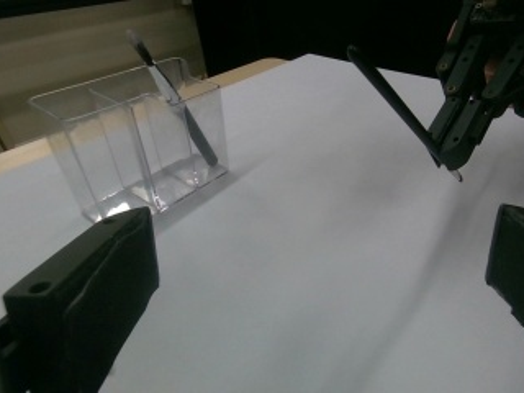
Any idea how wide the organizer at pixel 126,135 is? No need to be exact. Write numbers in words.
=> Thirteen centimetres.
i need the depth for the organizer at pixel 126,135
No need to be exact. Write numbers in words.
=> Twenty-five centimetres.
